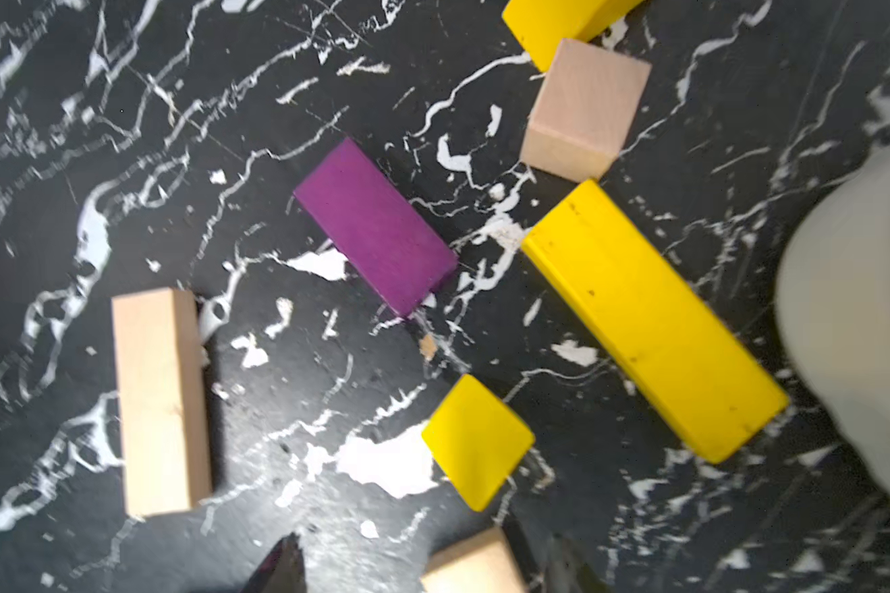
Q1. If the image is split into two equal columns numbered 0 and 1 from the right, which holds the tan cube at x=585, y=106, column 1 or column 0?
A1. column 0

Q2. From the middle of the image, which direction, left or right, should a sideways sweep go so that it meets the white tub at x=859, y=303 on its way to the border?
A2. right

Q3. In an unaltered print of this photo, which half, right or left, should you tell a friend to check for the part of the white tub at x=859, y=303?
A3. right

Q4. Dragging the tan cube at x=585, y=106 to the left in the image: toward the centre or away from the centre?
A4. toward the centre

